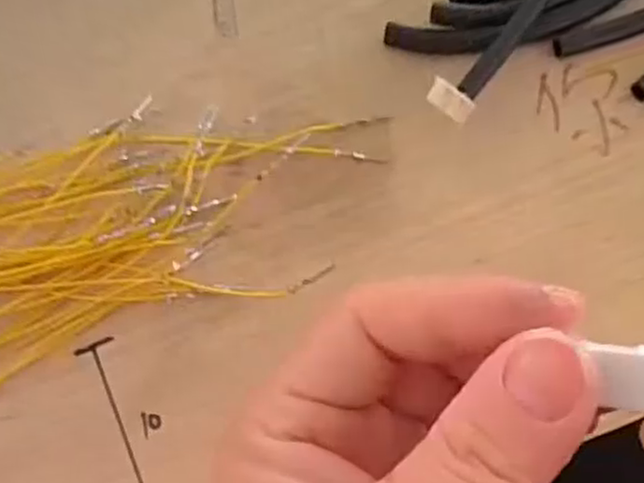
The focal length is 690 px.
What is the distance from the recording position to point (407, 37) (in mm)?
284

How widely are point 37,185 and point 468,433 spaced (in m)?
0.219

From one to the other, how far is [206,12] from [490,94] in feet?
0.383

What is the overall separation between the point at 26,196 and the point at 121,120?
4.7cm

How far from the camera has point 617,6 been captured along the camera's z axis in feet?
0.937

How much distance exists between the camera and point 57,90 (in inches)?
11.45

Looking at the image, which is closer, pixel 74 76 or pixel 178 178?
pixel 178 178

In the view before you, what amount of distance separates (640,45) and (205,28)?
0.168 m

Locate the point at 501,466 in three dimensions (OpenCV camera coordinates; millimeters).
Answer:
(29, 37, 107)

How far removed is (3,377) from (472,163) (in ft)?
0.646

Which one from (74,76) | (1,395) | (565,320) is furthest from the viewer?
(74,76)

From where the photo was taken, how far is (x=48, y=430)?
253 mm

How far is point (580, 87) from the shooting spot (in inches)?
11.04

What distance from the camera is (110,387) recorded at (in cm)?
25.5

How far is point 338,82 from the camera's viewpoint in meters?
0.285

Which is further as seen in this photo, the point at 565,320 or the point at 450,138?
the point at 450,138

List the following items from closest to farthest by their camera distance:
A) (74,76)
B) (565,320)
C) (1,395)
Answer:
(565,320), (1,395), (74,76)

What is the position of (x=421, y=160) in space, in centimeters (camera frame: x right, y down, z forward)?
(3.7, -2.8, 27.4)

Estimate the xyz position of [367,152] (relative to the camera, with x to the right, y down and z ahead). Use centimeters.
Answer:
(1.7, -3.2, 27.6)

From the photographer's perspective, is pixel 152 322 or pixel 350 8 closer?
pixel 152 322

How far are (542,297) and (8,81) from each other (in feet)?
0.818

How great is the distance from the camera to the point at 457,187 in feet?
0.887

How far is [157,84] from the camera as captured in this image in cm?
28.5
